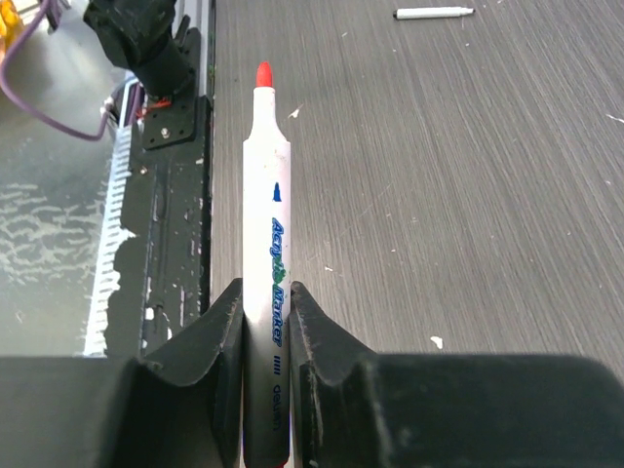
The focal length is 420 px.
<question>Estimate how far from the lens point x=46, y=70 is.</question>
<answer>65.0 centimetres, roughly.</answer>
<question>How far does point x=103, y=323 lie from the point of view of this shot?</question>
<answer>That's 40.4 centimetres.</answer>
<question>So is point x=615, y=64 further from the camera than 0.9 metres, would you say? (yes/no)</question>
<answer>No</answer>
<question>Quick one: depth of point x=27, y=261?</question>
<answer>46.7 centimetres, roughly.</answer>
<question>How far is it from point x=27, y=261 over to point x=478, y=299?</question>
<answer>Best guess: 48.1 centimetres.</answer>
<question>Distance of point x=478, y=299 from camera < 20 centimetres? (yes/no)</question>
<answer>No</answer>
